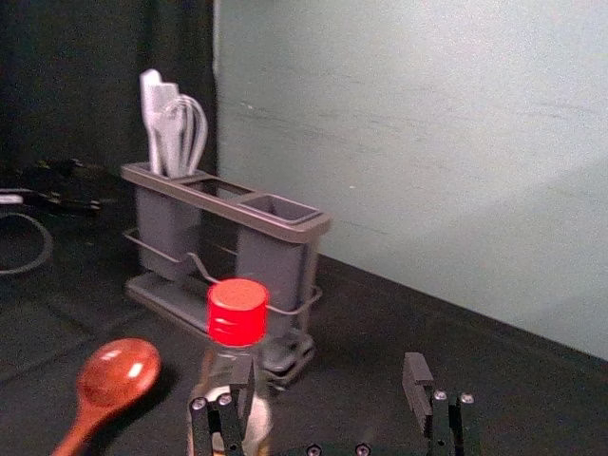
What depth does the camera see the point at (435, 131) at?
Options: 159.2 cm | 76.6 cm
76.6 cm
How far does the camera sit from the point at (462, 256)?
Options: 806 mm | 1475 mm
806 mm
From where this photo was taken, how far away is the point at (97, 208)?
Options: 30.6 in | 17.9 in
17.9 in
